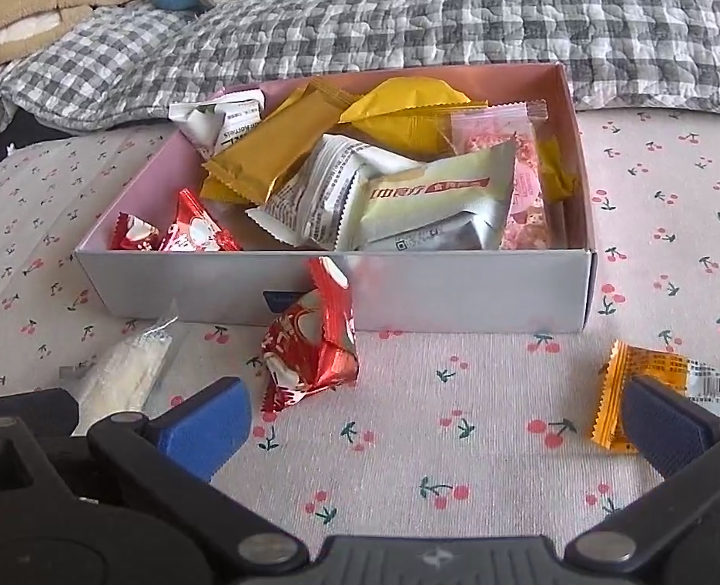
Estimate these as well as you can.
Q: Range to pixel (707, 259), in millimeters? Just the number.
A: 244
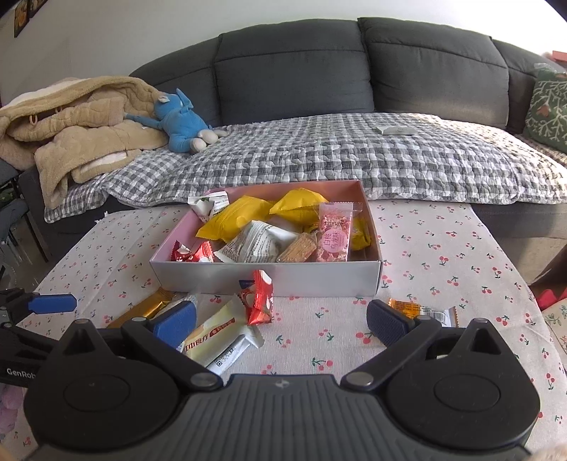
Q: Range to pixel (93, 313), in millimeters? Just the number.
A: 284
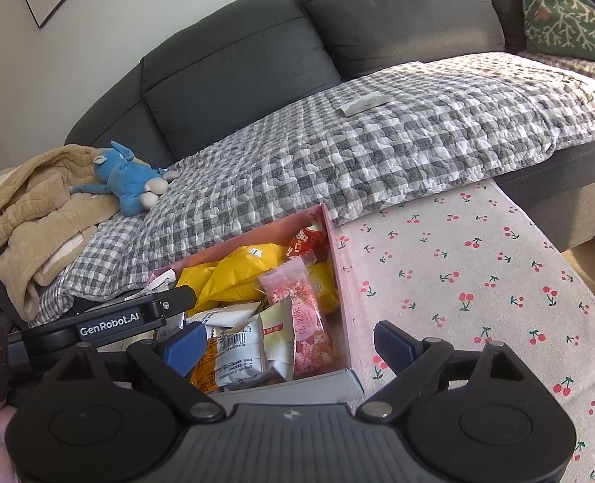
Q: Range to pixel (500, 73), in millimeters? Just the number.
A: 376
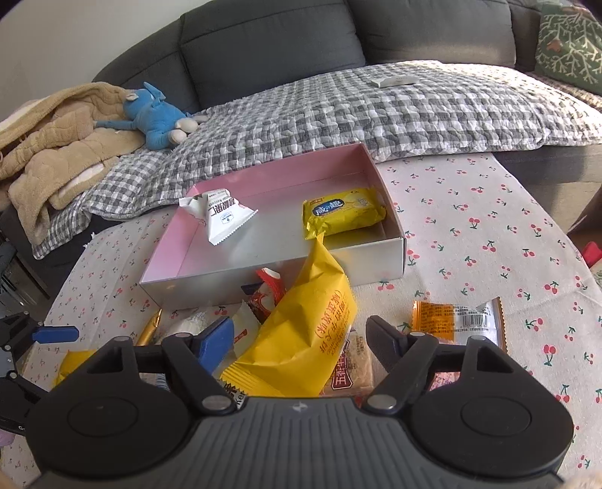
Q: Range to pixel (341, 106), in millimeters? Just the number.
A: 394
